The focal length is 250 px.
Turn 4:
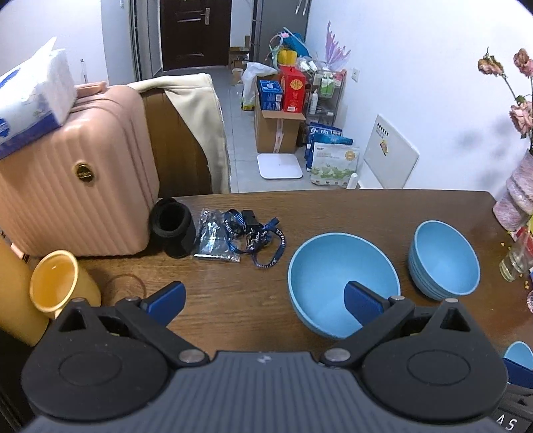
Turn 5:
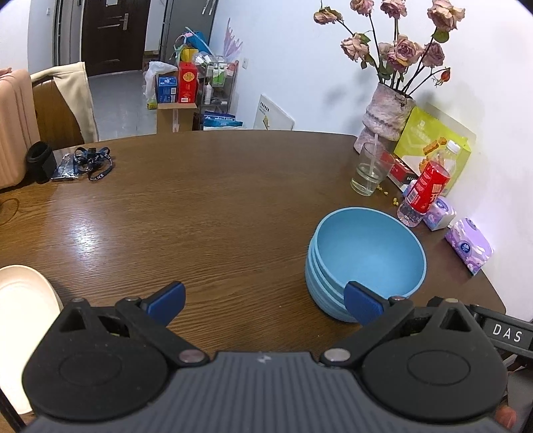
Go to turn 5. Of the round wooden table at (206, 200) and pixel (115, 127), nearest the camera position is the round wooden table at (206, 200).
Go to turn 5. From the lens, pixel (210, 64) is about 165 cm away.
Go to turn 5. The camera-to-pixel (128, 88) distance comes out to 282 cm.
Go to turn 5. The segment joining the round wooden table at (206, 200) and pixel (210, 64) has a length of 175 cm.
